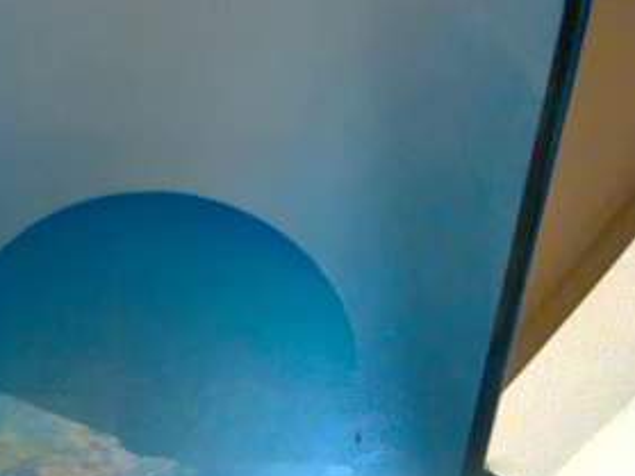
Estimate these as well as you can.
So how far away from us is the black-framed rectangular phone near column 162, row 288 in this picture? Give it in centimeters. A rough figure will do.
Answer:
8 centimeters
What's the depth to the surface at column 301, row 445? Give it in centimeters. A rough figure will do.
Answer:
8 centimeters
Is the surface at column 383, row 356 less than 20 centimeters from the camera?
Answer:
yes
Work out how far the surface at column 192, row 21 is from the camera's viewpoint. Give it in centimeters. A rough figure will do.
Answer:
7 centimeters
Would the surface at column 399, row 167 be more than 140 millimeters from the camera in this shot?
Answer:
no
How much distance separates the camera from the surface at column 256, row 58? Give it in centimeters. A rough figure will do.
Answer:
7 centimeters
